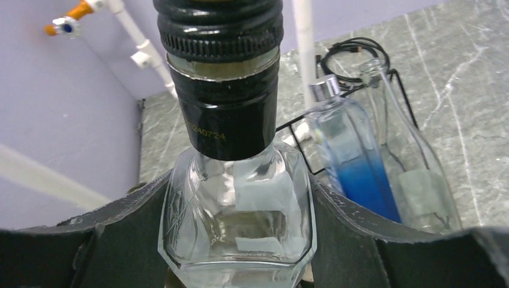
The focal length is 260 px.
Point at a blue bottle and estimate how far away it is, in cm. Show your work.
Location: (336, 118)
Opposite edges: (323, 163), (376, 144)
Size in the image = √((376 - 323)² + (163 - 144)²) = 56 px
True size ≈ 7.4 cm
Distance = focal length · true size / size in the image = 260 · 7.4 / 56 = 34.4 cm
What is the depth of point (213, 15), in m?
0.064
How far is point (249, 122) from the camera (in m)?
0.087
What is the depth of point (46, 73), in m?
0.471
